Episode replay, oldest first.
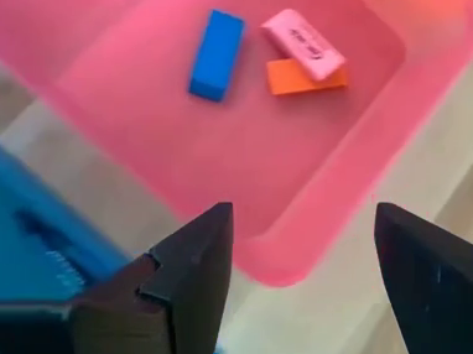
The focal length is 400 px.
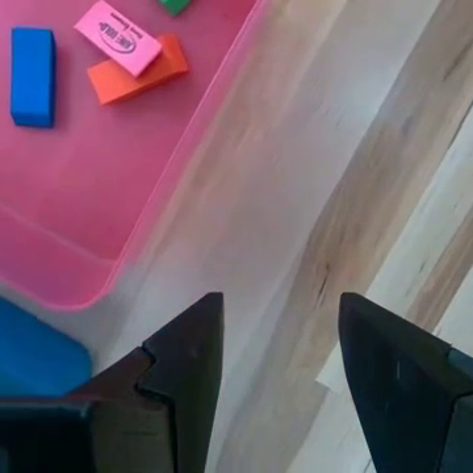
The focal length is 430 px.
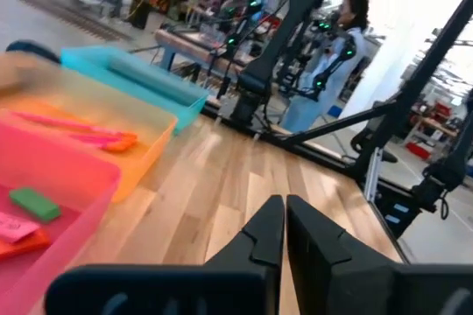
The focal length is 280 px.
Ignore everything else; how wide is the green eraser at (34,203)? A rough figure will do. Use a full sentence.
To grasp the green eraser at (34,203), the gripper must open about 2 cm.
